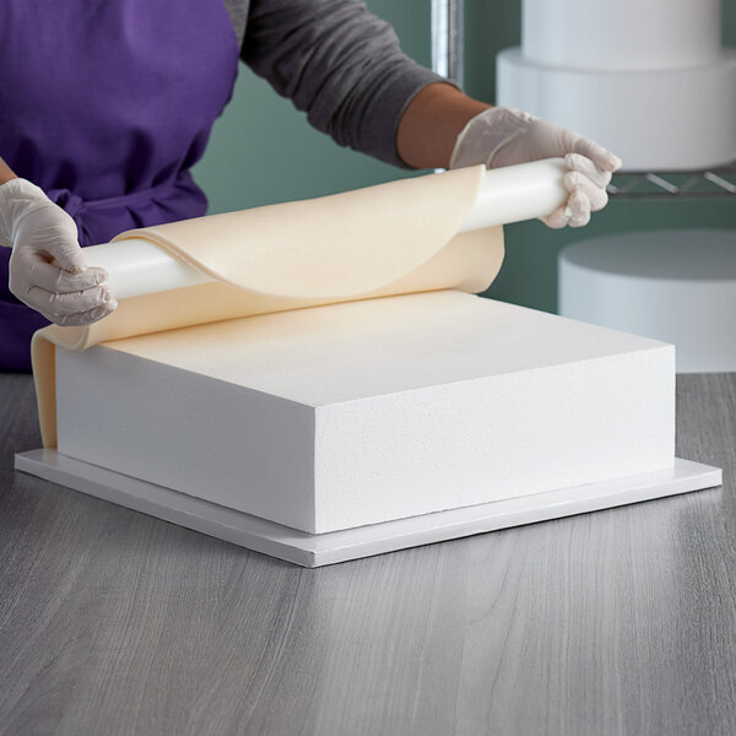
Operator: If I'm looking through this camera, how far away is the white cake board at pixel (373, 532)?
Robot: Around 182.8 cm
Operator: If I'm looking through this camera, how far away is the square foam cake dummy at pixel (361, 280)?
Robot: Around 198.9 cm
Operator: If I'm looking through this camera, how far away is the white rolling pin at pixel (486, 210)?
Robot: Around 205.8 cm
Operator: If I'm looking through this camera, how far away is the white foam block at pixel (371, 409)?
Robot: Around 180.1 cm
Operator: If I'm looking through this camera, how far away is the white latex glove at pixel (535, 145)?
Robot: Around 233.0 cm
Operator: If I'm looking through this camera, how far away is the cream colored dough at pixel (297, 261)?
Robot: Around 194.4 cm
